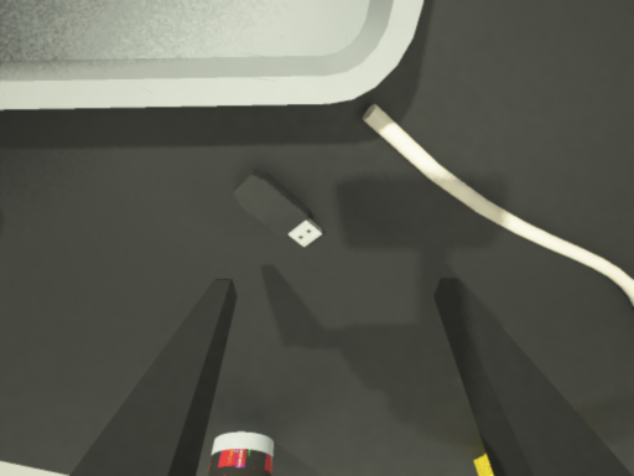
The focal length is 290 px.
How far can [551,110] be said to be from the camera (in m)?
0.112

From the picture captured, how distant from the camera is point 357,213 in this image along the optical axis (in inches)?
5.53

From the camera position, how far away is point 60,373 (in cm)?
23.2

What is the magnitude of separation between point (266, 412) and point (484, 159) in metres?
0.285

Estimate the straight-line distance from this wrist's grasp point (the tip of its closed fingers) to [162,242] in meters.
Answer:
0.092

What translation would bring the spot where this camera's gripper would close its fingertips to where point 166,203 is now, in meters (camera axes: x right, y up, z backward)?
(-0.077, 0.036, -0.010)

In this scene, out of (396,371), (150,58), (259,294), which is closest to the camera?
(150,58)

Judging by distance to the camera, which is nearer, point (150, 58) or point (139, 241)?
point (150, 58)

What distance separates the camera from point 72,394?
0.255 metres

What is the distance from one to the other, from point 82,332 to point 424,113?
243 millimetres

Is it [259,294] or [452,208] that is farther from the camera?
[259,294]

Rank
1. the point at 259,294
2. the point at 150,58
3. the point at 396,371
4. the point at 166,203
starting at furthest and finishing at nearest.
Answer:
1. the point at 396,371
2. the point at 259,294
3. the point at 166,203
4. the point at 150,58

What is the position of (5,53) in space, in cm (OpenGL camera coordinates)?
(-10.0, 5.9, -9.5)

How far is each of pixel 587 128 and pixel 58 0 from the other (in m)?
0.187

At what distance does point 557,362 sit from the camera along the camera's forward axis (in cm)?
23.5

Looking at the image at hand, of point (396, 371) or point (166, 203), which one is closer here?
point (166, 203)

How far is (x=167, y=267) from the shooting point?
160 mm

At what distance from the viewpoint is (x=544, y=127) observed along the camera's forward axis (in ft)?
0.380

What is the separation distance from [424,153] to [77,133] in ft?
0.444

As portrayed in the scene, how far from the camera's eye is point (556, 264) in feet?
0.540

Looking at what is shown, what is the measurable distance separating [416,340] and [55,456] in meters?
0.462

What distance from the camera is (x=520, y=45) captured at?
0.098m

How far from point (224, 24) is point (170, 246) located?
4.07 inches

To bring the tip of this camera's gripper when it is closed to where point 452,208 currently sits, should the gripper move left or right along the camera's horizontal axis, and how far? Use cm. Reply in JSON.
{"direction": "right", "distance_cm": 5.6}

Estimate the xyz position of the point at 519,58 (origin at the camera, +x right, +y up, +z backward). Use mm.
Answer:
(69, 61, -101)

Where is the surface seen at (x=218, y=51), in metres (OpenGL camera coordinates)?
(-0.032, 0.060, -0.095)

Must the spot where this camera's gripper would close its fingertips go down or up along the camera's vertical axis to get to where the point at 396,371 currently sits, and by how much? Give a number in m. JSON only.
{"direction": "down", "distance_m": 0.087}
